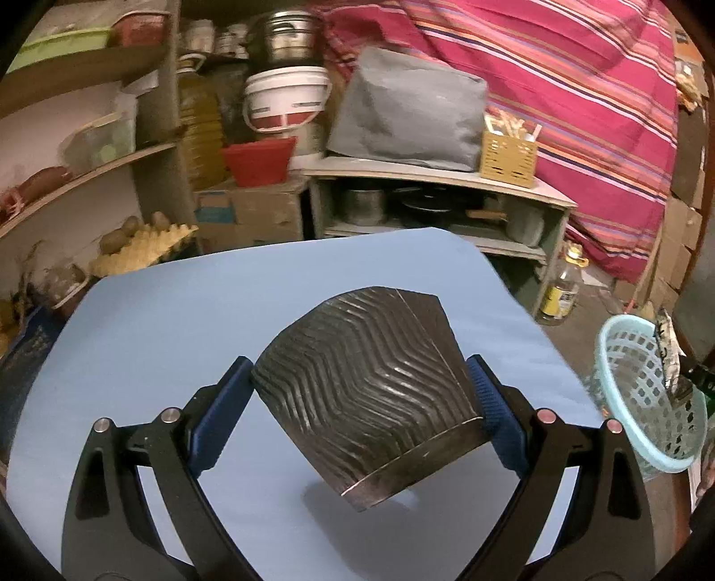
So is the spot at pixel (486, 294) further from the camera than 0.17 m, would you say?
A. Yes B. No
A

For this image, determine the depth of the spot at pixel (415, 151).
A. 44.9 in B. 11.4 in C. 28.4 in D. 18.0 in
C

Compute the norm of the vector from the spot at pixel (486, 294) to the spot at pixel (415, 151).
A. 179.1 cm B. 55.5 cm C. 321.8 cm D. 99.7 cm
B

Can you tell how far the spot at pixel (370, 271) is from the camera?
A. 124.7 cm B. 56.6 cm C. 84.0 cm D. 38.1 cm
D

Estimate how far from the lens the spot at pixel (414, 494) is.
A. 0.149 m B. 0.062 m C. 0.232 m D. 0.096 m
A

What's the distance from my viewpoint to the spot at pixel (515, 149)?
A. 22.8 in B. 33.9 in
A

